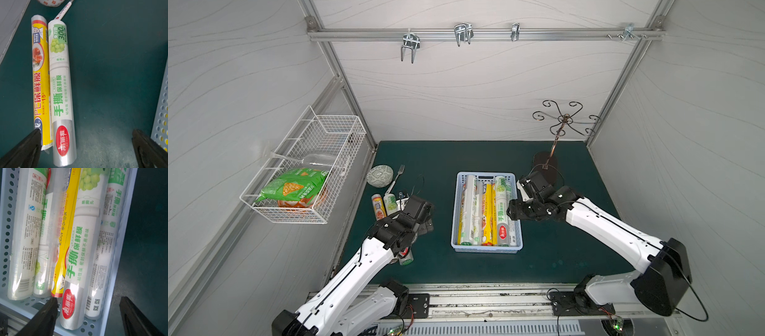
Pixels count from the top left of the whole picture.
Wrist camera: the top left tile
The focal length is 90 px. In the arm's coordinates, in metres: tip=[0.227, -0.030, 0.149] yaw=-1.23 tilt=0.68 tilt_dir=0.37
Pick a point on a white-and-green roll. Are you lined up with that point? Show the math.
White-and-green roll: pixel (60, 87)
Spot straight below the gripper: (89, 116)
Error right in the picture ~ -0.062 m
Error up in the picture ~ 0.062 m
Picture right, in the arm's axes = (cos(yaw), sin(yaw)) = (cos(-1.23), sin(-1.23)) = (0.334, -0.942)
Picture up, in the arm's axes = (-sin(yaw), cos(yaw)) = (0.942, 0.334)
Move = error right * picture right + error up * picture up = -0.062 * (0.334, -0.942) + 0.062 * (0.942, 0.334) = (0.038, 0.079) m
New position = tip + move = (0.227, -0.030) + (0.038, 0.079) = (0.265, 0.049) m
Distance to move = sqrt(0.038**2 + 0.079**2) = 0.088 m
Lined up (within 0.02 m)? 0.088 >= 0.02, so no
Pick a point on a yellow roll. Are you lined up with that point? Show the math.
Yellow roll: pixel (39, 81)
Spot straight below the gripper: (89, 116)
Error right in the picture ~ -0.112 m
Error up in the picture ~ 0.077 m
Picture right, in the arm's axes = (cos(yaw), sin(yaw)) = (cos(-1.23), sin(-1.23)) = (0.334, -0.942)
Picture up, in the arm's axes = (-sin(yaw), cos(yaw)) = (0.942, 0.334)
Move = error right * picture right + error up * picture up = -0.112 * (0.334, -0.942) + 0.077 * (0.942, 0.334) = (0.035, 0.131) m
New position = tip + move = (0.227, -0.030) + (0.035, 0.131) = (0.262, 0.101) m
Distance to move = sqrt(0.035**2 + 0.131**2) = 0.136 m
Lined up (within 0.02 m)? 0.136 >= 0.02, so no
